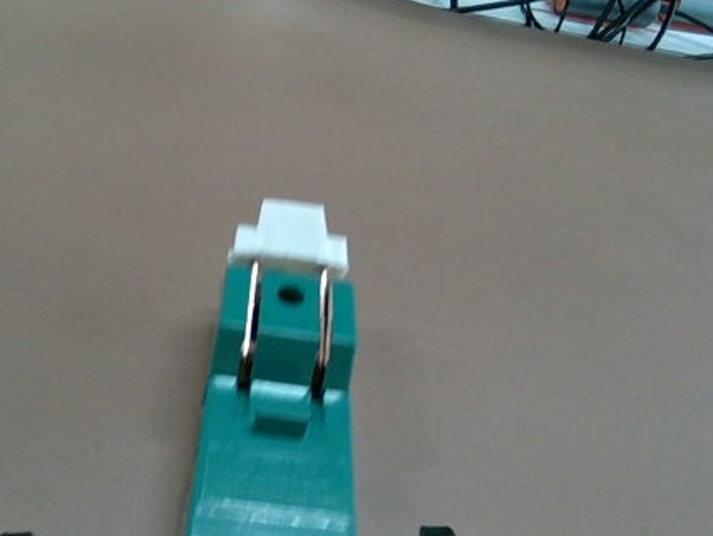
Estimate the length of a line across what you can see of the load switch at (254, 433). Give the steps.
True size: about 4.1 cm
Opposite edges: (201, 425), (353, 449)
Apparent size = sqrt((353 - 201)^2 + (449 - 425)^2) = 154 px
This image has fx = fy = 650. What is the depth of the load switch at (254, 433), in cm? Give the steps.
Depth = focal length * true size / apparent size = 650 * 4.1 / 154 = 17.3 cm
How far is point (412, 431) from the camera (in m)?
0.224
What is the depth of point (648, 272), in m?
0.316
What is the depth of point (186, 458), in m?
0.203
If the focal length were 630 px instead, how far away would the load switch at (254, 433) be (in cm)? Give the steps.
Depth = focal length * true size / apparent size = 630 * 4.1 / 154 = 16.8 cm
